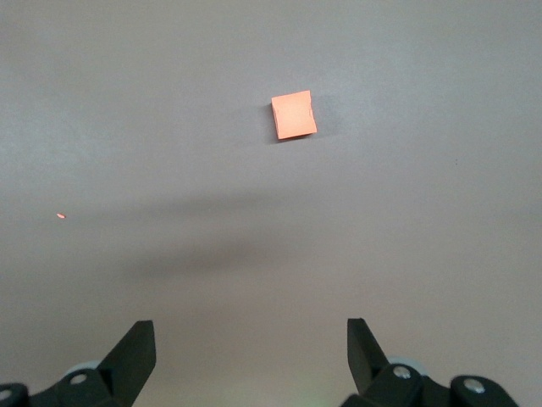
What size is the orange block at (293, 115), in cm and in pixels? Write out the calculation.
True size ≈ 6.4 cm
Edges: (290, 94), (297, 136)
Size in pixels = sqrt((297 - 290)^2 + (136 - 94)^2) = 43 px
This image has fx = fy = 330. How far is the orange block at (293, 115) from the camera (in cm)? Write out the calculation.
Distance from the camera = focal length * true size / size in pixels = 330 * 6.4 / 43 = 49.1 cm
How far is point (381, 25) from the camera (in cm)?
52.3
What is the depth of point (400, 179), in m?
0.567
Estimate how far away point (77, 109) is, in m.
0.554
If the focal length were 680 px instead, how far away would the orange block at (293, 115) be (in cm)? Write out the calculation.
Distance from the camera = focal length * true size / size in pixels = 680 * 6.4 / 43 = 101.2 cm
